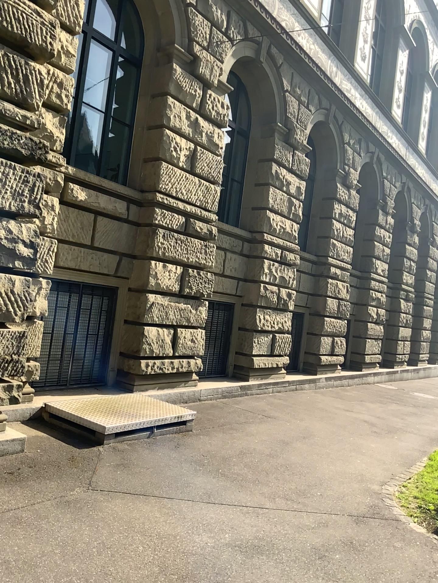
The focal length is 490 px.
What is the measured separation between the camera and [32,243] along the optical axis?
4707mm

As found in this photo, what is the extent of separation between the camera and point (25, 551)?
9.62 feet

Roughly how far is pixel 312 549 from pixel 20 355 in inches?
120

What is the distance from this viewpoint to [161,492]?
4000 millimetres

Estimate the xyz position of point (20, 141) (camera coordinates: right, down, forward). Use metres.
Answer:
(-1.83, -1.33, 4.50)

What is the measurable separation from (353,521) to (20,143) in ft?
14.3

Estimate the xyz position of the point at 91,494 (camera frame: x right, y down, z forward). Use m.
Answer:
(-1.00, 1.64, 3.81)

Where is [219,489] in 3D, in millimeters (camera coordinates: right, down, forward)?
(7, 1767, 4191)

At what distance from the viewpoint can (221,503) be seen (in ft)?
13.0

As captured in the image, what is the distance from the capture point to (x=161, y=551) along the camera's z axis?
3.13m

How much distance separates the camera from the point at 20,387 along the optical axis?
186 inches

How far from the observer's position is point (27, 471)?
4.04 m

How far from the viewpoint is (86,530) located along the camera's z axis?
3266 mm

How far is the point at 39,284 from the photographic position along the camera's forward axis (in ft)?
15.6
